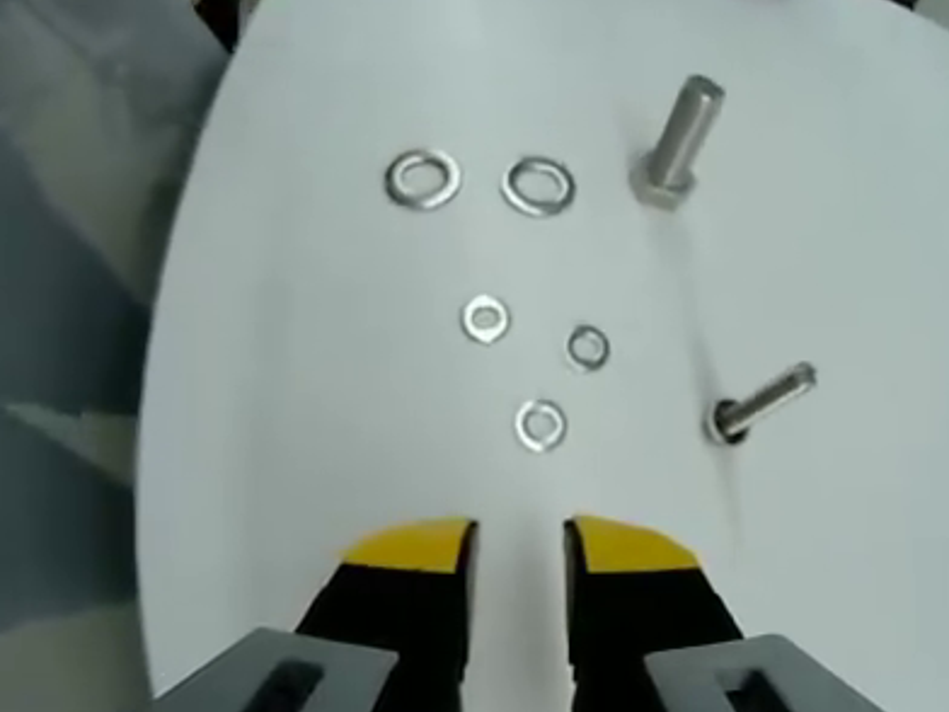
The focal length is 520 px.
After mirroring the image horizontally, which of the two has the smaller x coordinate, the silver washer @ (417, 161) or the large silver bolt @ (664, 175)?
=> the large silver bolt
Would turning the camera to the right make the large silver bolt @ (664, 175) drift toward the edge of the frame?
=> no
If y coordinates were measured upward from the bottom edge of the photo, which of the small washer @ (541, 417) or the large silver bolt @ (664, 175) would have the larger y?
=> the large silver bolt
